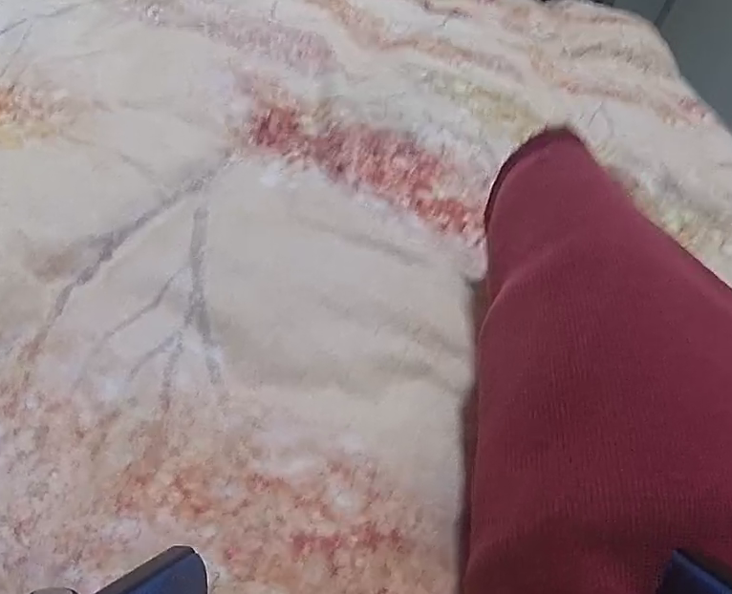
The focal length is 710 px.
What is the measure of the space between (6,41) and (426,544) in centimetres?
37.7

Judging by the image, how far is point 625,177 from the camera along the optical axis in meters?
0.554

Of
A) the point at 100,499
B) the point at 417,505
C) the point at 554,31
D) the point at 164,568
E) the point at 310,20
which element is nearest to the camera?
the point at 164,568

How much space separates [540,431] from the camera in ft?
0.562

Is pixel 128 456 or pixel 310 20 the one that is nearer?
pixel 128 456

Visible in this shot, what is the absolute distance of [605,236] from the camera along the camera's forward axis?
198 mm

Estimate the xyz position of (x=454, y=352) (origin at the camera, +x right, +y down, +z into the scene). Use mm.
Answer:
(33, 21, 263)

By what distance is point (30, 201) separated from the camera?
25.0 cm

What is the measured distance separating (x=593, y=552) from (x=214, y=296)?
15.8 cm

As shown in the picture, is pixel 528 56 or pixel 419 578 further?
pixel 528 56

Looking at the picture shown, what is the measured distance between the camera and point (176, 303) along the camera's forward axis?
0.236 meters

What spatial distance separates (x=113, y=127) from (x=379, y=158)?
15.1 cm

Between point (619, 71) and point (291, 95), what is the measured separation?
71.2cm

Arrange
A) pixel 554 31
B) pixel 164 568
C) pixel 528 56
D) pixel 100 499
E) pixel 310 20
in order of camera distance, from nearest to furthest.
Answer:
pixel 164 568, pixel 100 499, pixel 310 20, pixel 528 56, pixel 554 31

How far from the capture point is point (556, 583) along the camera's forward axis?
136mm

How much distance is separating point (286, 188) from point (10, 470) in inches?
8.06

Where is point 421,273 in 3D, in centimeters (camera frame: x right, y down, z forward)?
(2.4, -1.0, 30.5)

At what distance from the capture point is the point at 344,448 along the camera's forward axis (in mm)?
205

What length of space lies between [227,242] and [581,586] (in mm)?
193

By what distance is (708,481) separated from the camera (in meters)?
0.139

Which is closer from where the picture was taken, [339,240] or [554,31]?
[339,240]

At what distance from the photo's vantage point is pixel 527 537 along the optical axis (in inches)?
5.89

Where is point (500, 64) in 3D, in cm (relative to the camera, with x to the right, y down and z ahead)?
(13.8, -25.2, 72.7)
